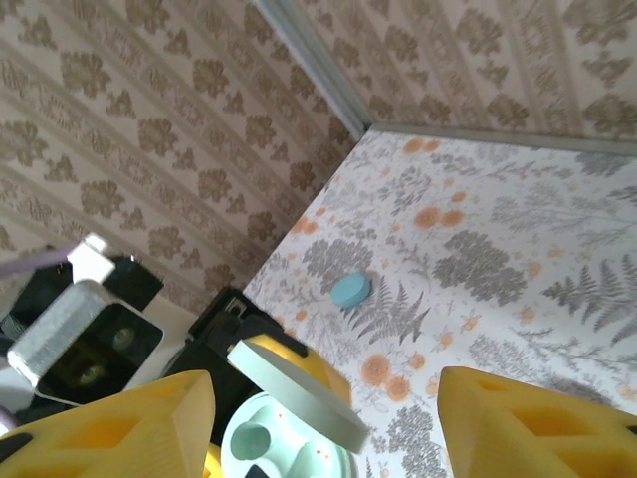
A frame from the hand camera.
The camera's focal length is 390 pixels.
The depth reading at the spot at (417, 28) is 56.7cm.
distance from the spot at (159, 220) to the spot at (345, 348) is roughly 42.0cm
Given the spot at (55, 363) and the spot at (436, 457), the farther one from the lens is the spot at (436, 457).
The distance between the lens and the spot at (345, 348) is 54.4cm.
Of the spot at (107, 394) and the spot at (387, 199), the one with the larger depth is the spot at (387, 199).
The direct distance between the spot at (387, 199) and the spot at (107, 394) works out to 56.4cm.
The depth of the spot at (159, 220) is 71.8cm.
